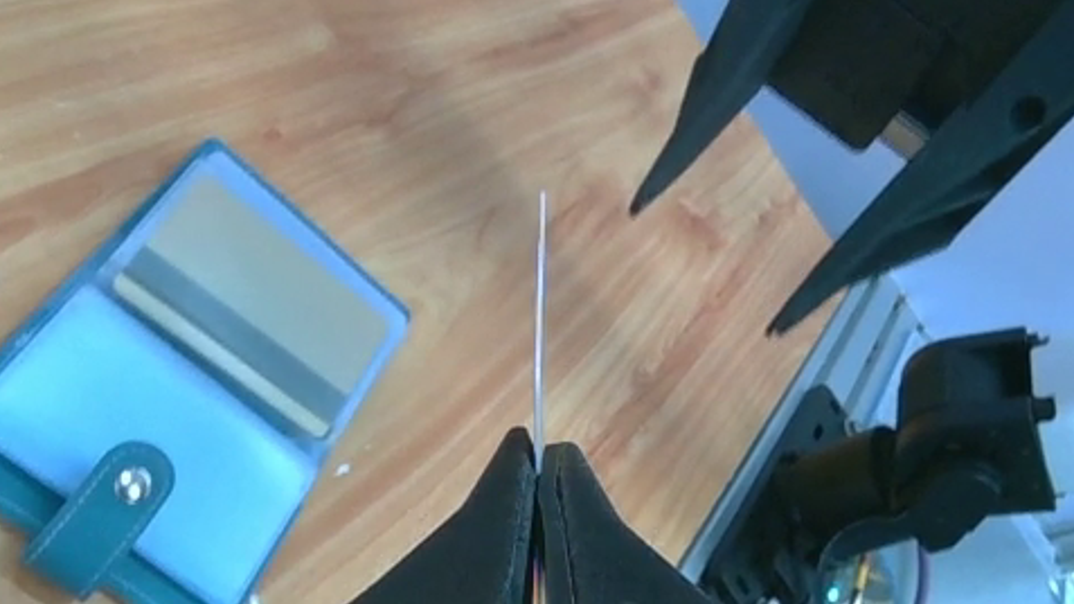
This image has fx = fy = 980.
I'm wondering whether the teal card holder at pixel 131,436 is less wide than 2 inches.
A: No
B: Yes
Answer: A: No
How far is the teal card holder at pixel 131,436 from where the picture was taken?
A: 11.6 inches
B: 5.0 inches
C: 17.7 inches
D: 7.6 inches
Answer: A: 11.6 inches
